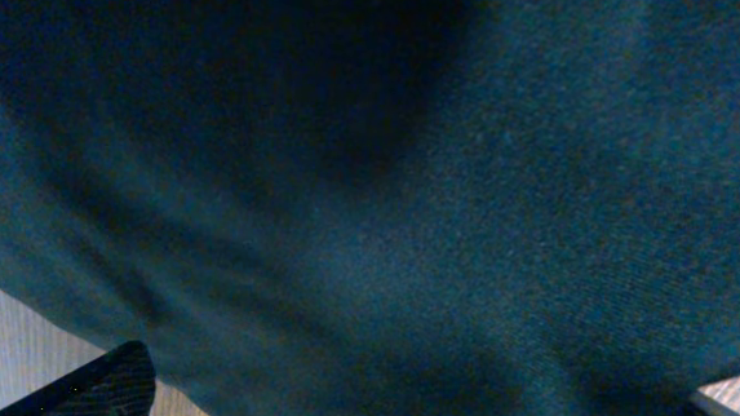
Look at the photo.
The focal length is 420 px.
the spot at (434,256) to the dark garment at pixel (370,186) dist (mm) = 21
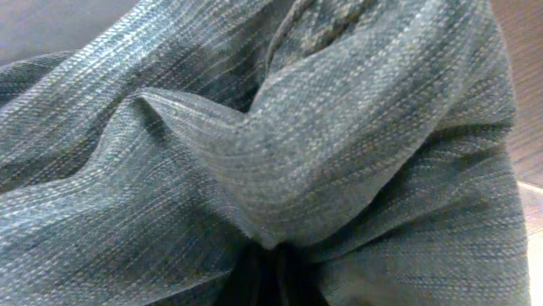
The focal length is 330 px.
the spot at (531,135) to the spot at (38,30) dist (mm) = 220
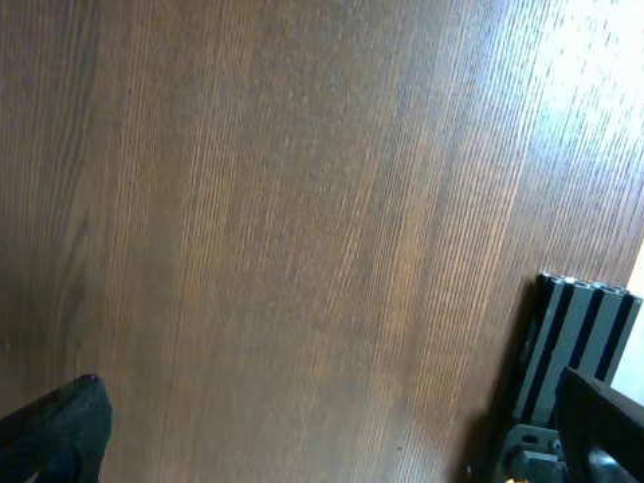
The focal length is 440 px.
the spot at (209,317) to the black metal frame post at pixel (574,350) dist (mm) = 258
